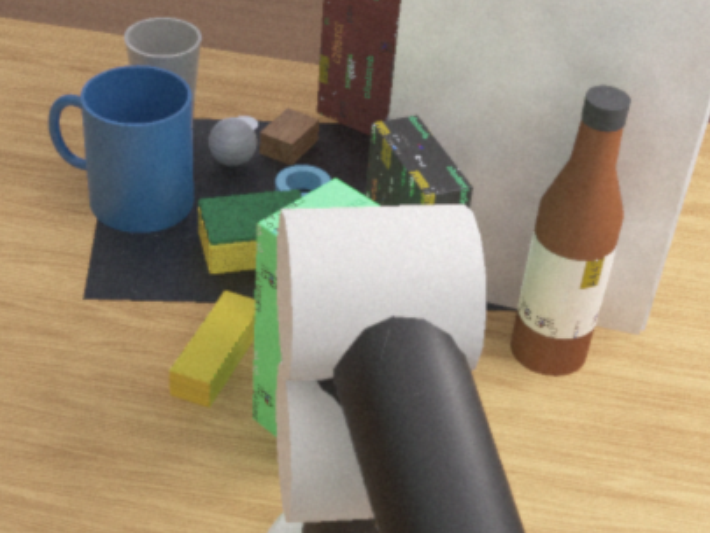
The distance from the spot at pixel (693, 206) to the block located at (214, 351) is 48 cm.
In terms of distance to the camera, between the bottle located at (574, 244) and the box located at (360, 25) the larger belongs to the box.
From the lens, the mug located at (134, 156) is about 104 cm away.
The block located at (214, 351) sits 95 cm from the camera.
